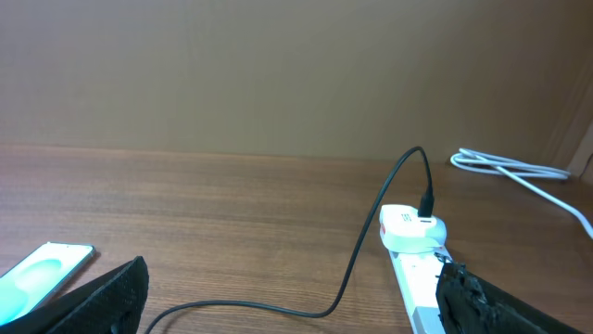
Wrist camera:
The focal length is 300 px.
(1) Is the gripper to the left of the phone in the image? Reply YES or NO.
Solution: NO
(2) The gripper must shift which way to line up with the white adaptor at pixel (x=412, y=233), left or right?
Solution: right
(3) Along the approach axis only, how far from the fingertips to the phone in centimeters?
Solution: 15.7 cm
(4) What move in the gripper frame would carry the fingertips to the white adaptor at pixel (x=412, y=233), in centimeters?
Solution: 13.0 cm to the right, 13.3 cm down and 19.8 cm forward
